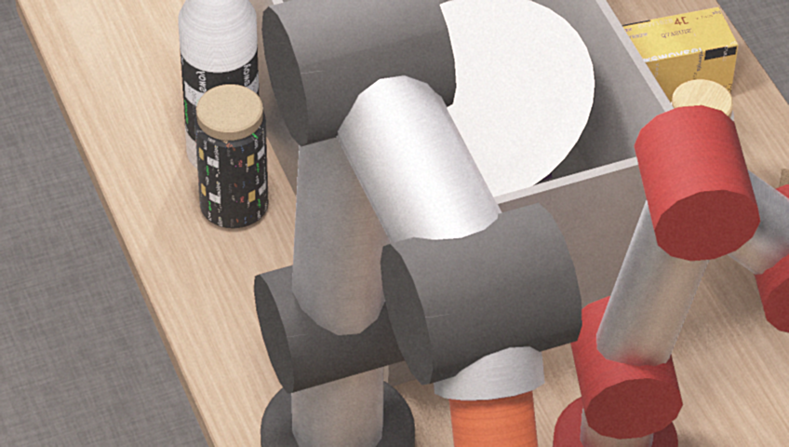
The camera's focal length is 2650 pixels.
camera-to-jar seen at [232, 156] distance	255 cm
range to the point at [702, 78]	272 cm
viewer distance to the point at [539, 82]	252 cm
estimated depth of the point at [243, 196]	259 cm
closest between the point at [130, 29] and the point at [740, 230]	the point at [740, 230]
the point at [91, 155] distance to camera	269 cm
